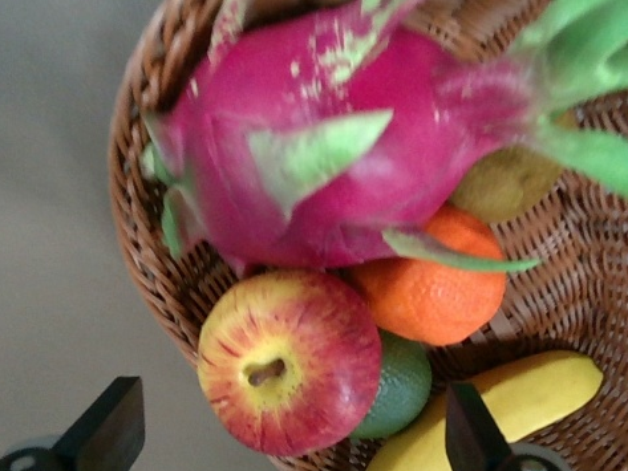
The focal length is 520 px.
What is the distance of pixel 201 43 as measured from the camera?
194 millimetres

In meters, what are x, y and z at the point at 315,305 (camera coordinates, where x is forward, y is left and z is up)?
(0.187, -0.001, -0.025)

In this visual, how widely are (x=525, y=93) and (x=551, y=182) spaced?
94 mm

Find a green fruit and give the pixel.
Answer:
(397, 390)

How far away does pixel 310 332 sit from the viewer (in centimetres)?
18.4

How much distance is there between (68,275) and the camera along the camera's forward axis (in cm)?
29.4

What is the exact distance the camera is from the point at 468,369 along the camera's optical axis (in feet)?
1.040

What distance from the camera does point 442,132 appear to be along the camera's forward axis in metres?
0.164

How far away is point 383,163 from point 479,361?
7.98 inches

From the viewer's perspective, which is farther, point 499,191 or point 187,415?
point 187,415

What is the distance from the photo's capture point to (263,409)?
0.188 metres

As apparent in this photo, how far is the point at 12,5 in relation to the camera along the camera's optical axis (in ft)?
0.791

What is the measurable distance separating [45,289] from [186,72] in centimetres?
17.1

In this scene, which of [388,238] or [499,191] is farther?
[499,191]

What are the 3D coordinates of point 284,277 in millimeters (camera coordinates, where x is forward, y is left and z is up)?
(195, 11, -16)

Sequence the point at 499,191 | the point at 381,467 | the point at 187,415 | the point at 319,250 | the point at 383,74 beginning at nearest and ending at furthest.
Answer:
the point at 383,74, the point at 319,250, the point at 499,191, the point at 381,467, the point at 187,415

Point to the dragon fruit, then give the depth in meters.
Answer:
(337, 151), 0.142 meters

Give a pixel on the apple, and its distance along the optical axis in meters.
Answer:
(291, 360), 0.188 meters

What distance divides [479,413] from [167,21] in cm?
16.6

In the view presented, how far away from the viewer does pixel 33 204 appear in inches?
10.93
